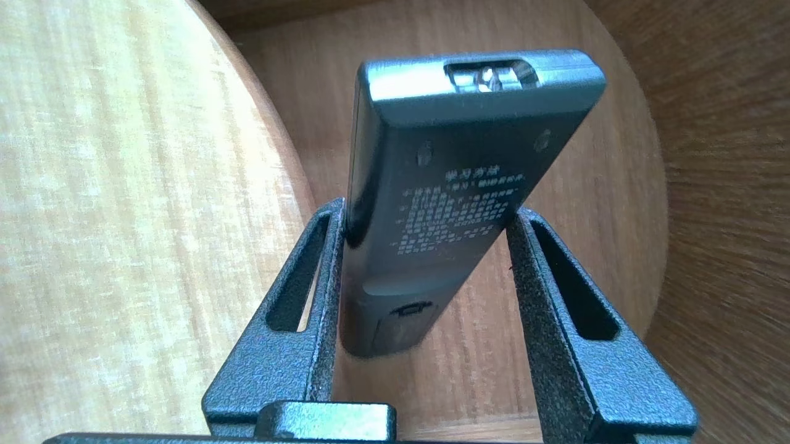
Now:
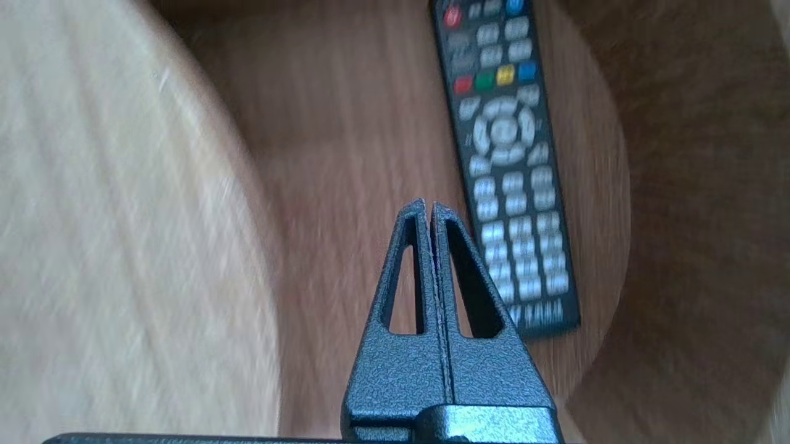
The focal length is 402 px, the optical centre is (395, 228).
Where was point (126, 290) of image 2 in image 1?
[176, 272]
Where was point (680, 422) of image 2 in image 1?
[730, 422]
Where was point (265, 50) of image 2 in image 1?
[302, 55]
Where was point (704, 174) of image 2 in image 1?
[747, 163]
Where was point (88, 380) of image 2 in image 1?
[137, 360]
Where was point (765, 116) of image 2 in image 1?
out of view
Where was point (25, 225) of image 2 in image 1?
[87, 209]
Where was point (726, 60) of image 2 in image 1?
[770, 43]
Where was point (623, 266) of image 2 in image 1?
[661, 265]
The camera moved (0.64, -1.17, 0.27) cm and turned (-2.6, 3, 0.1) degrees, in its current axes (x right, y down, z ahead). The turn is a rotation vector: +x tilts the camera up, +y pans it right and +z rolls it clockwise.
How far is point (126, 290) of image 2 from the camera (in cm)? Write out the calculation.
In image 1: (176, 272)
Lens distortion: small
With the camera's turn undone = (176, 272) rotated by (2.6, -3, -0.1) degrees = (149, 255)
Disparity in y = 255 − 290 = -35 px
Pixels from centre = 255 − 228 = 27 px
Depth = (focal length × move down − pixels from centre × move ahead) ÷ disparity = (402 × (-1.17) − 27 × 0.27) ÷ (-35) = (-470.34 − 7.29) ÷ (-35) = -477.63 ÷ (-35) = 13.6 cm
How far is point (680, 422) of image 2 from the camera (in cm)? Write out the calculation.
In image 1: (730, 422)
Lens distortion: small
With the camera's turn undone = (730, 422) rotated by (2.6, -3, -0.1) degrees = (690, 392)
Disparity in y = 392 − 422 = -30 px
Pixels from centre = 392 − 228 = 164 px
Depth = (focal length × move down − pixels from centre × move ahead) ÷ disparity = (402 × (-1.17) − 164 × 0.27) ÷ (-30) = (-470.34 − 44.28) ÷ (-30) = -514.62 ÷ (-30) = 17.2 cm
